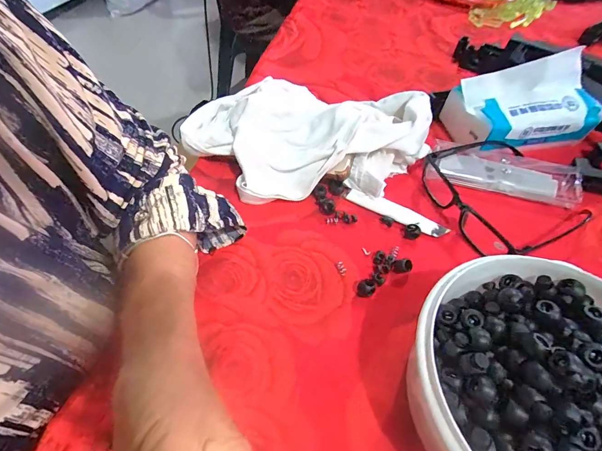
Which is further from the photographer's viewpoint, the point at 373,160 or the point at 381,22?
the point at 381,22

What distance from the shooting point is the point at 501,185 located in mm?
380

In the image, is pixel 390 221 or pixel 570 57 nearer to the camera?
pixel 390 221

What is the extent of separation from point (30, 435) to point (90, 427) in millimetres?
32

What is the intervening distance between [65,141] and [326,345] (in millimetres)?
227

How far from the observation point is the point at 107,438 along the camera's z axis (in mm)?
219

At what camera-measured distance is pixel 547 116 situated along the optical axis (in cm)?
39.8

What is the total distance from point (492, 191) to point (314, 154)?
0.671ft

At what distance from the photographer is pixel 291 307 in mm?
289

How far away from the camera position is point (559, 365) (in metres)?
0.20

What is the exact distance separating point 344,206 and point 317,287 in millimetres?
101

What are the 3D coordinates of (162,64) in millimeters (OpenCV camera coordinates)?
(-789, -921, 1894)

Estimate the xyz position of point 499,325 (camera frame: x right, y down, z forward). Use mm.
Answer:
(132, 67, 228)

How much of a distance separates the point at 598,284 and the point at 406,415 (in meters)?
0.16

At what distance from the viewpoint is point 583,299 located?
0.23m

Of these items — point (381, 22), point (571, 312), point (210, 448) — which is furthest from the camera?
point (381, 22)

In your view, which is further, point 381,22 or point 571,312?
point 381,22

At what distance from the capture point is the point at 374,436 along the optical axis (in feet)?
0.78

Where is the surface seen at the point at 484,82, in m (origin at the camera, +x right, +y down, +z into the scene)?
(0.227, -0.179, 0.419)

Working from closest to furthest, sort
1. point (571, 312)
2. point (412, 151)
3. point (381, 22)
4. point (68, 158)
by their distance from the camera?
point (68, 158), point (571, 312), point (412, 151), point (381, 22)

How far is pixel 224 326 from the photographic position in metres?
0.27

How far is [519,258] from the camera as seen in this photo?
0.784 ft

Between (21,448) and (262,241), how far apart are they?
21.4cm
